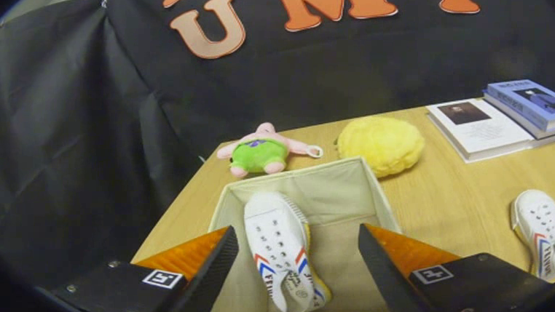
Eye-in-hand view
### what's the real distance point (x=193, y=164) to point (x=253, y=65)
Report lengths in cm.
72.9 cm.

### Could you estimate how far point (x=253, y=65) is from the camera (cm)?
85.9 cm.

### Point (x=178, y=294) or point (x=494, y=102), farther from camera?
Point (x=494, y=102).

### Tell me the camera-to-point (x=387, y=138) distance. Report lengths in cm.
38.2 cm.

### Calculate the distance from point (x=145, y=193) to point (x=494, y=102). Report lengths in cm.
146.0 cm.

